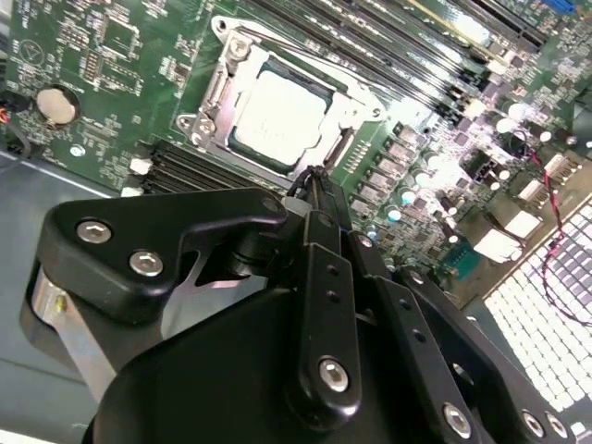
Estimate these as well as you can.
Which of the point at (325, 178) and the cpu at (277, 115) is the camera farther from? Between the cpu at (277, 115) and the point at (325, 178), the one that lies farther from the camera is the cpu at (277, 115).
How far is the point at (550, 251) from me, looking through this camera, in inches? The range from the camera to the point at (550, 251) is 7.1 inches.
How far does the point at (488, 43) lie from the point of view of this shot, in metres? In camera coordinates, the point at (488, 43) has a depth of 0.190 metres.
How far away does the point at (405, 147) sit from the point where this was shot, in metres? Along the camera's viewing axis, the point at (405, 147) is 0.215 metres out.
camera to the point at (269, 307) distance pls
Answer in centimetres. The camera is separated from the point at (269, 307) by 8.3 centimetres.
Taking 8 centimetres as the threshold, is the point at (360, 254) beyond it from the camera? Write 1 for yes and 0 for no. 1
